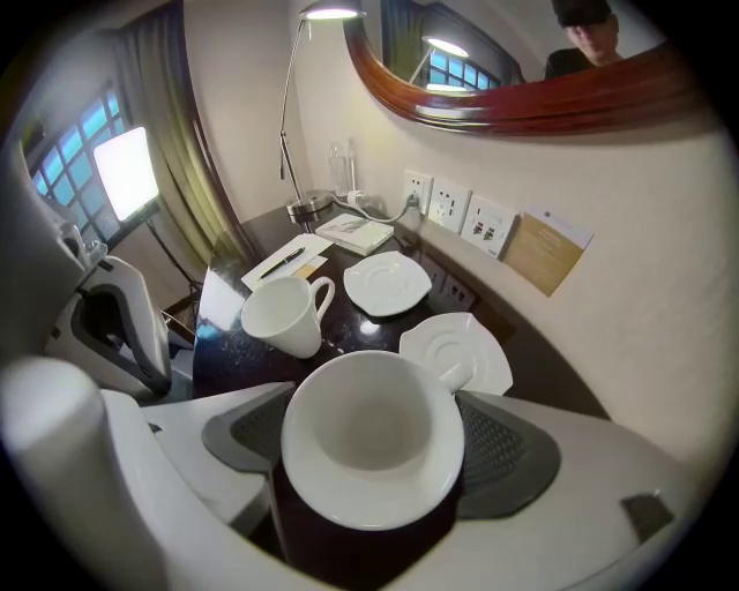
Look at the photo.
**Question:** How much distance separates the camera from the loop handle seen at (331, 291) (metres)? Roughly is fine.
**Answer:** roughly 0.23 meters

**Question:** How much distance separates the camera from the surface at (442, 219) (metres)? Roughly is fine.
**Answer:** roughly 0.34 meters

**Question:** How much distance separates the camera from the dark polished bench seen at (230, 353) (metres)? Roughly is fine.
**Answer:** roughly 0.24 meters

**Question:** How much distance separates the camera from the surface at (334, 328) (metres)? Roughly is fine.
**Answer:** roughly 0.26 meters

